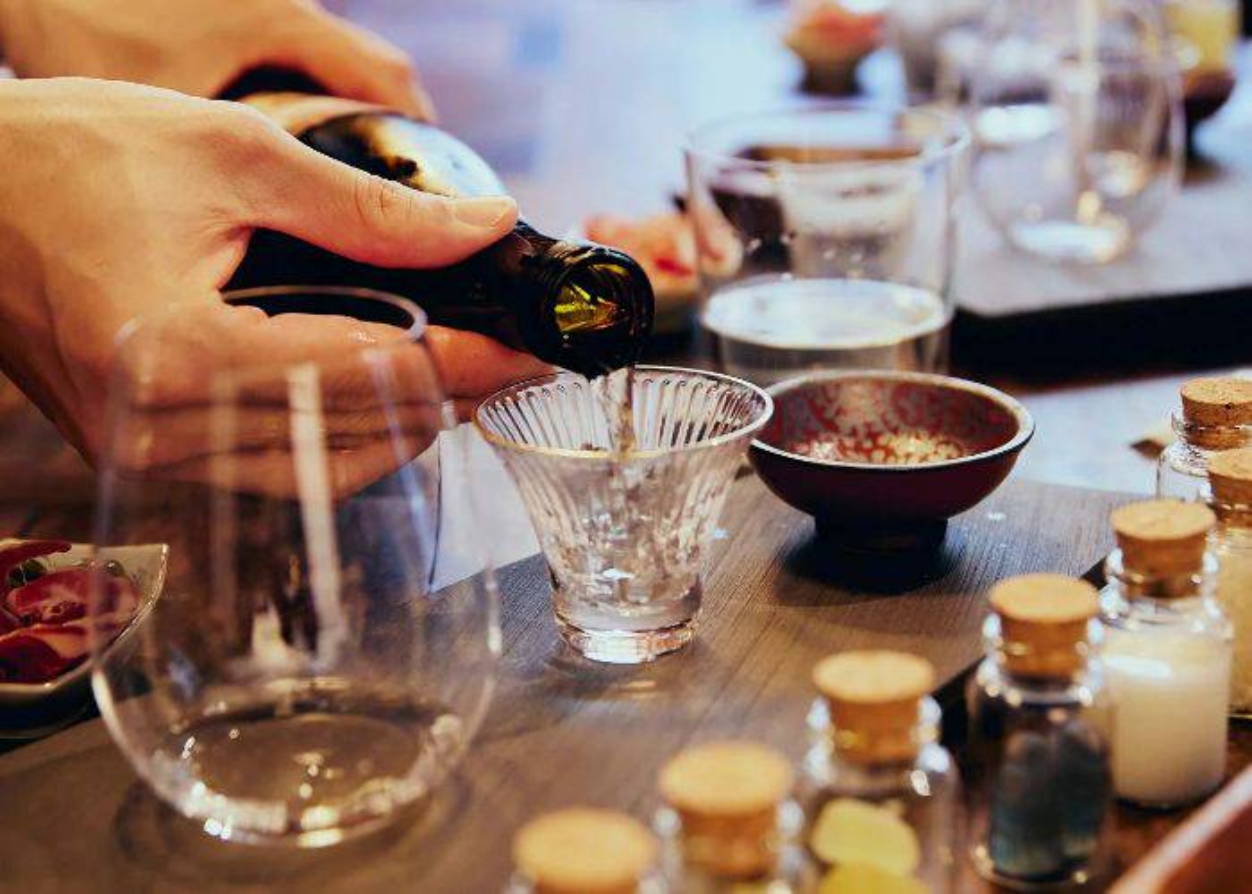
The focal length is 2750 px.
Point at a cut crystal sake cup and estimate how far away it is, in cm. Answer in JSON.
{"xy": [625, 496], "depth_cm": 62.2}
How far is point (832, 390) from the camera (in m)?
0.711
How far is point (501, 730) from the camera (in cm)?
60.2
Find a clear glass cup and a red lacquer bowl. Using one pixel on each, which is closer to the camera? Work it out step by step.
Clear glass cup: at (290, 567), depth ≈ 55.6 cm
Red lacquer bowl: at (888, 451), depth ≈ 70.8 cm
Comparison: 55.6 < 70.8
Closer to the camera: clear glass cup
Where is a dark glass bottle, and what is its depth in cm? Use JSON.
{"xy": [480, 286], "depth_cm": 67.5}
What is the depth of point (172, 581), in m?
0.562
